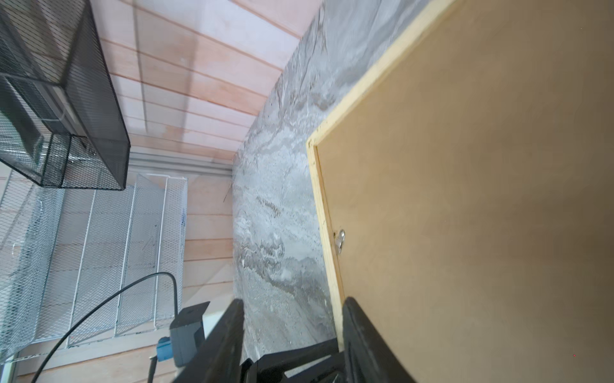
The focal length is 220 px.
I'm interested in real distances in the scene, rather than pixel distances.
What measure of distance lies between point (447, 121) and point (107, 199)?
704mm

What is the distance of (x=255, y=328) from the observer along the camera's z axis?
426mm

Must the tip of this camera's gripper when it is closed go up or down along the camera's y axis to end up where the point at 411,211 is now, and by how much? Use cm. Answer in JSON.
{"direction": "up", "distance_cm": 3.5}

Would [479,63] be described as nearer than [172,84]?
Yes

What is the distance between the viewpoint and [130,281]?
1.718ft

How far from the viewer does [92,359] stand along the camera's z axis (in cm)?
48.4

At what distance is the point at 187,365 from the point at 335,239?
0.178m

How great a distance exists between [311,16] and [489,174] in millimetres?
304

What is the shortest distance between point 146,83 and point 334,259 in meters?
0.440

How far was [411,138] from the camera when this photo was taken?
0.158 m

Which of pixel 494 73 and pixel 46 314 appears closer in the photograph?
pixel 494 73

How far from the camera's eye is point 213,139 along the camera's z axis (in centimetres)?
58.3

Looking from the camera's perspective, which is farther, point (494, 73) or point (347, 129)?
point (347, 129)

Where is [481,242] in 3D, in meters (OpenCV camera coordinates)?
(0.106, 0.029, 0.119)

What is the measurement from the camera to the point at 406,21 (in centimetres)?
17.6

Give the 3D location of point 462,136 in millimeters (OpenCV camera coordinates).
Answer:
(103, -30, 130)

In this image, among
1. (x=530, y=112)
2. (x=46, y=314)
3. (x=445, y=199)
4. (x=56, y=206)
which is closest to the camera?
(x=530, y=112)

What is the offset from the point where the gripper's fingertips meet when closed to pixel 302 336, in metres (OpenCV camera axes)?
(0.013, 0.131, 0.185)

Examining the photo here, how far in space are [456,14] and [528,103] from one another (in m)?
0.074

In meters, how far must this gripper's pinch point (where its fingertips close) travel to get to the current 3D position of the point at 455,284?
0.105

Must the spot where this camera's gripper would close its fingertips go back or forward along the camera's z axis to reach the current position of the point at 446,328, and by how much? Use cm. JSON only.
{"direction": "forward", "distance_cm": 3.8}

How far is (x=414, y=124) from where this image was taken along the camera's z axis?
0.157 m

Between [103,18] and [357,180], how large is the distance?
397 mm

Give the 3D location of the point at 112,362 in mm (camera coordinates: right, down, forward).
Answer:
(-418, 382, 498)

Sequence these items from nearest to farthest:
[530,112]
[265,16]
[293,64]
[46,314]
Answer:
[530,112], [265,16], [293,64], [46,314]

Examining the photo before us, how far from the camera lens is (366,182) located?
194mm

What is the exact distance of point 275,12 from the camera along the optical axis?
0.300 meters
